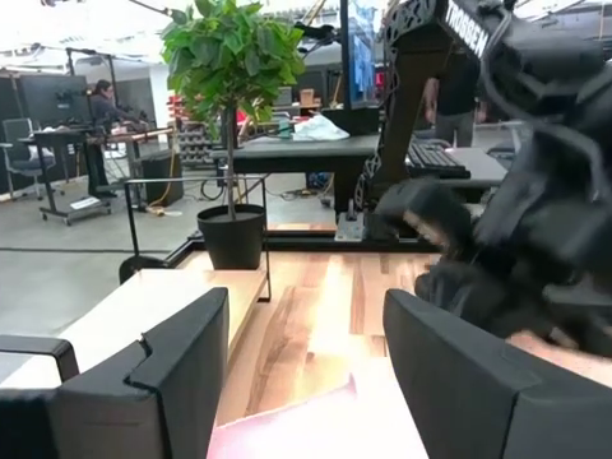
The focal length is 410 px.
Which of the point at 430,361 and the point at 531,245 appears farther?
the point at 531,245

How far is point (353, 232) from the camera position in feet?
2.65

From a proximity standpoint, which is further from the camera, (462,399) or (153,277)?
(153,277)

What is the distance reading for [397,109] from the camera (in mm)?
613

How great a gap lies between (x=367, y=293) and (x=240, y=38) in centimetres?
40.5

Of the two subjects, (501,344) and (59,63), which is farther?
(59,63)

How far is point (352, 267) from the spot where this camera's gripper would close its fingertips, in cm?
59.0

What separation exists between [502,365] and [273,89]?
608mm

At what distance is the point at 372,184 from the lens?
2.386 feet

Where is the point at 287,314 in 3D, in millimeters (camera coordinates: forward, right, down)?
(552, -26, 113)

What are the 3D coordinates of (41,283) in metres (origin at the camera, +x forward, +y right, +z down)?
(2.516, -1.714, 0.351)

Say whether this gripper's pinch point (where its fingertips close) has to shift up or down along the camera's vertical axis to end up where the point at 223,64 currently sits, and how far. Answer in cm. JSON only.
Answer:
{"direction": "up", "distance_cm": 25.7}

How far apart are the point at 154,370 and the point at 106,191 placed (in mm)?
4569

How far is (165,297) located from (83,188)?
4.32m

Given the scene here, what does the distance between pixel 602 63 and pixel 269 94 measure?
0.45m

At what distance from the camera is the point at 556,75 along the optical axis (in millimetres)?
286

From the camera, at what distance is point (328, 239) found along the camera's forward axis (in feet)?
2.64

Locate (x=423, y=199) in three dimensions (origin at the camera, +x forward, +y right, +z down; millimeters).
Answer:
(291, 80, -20)

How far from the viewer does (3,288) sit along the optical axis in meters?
2.46

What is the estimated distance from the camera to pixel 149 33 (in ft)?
14.62

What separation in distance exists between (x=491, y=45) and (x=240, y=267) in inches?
18.85

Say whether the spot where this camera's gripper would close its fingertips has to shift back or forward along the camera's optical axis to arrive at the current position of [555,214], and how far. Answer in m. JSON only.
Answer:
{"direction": "forward", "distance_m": 0.157}

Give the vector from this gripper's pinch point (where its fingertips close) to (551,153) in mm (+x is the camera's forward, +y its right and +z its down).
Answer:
(174, 160, -70)

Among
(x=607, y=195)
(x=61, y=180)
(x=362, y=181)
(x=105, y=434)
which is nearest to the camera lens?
(x=105, y=434)

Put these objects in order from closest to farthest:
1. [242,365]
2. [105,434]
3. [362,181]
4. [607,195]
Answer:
[105,434]
[607,195]
[242,365]
[362,181]

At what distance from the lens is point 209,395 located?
0.273 ft

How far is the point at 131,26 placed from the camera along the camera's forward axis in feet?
14.41
